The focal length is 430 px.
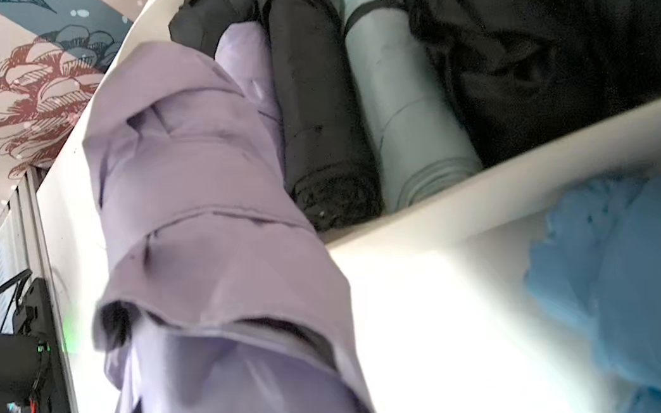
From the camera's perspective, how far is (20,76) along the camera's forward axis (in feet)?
1.671

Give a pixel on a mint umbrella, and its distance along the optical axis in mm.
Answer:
(404, 90), 206 mm

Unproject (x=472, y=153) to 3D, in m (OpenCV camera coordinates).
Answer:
(0.056, -0.021, 0.196)

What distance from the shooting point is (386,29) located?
22.2 centimetres

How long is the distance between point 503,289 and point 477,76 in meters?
0.097

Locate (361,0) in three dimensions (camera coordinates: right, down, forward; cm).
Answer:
(1.5, -10.8, 24.3)

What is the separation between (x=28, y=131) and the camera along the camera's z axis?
0.558 meters

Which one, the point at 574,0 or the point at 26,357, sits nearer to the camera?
the point at 574,0

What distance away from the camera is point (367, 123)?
23.3 centimetres

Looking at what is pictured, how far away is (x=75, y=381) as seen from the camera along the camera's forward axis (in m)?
0.387

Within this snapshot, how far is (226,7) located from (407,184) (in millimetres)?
211

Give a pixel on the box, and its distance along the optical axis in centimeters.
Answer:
[535, 161], 15.8 centimeters

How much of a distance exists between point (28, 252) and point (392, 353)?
1.656 ft

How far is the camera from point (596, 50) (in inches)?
7.50

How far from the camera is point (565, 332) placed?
0.705 feet

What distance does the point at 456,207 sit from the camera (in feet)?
0.592

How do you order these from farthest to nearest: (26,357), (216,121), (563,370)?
(26,357)
(563,370)
(216,121)

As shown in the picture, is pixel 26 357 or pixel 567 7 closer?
pixel 567 7

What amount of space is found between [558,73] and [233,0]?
0.226 metres
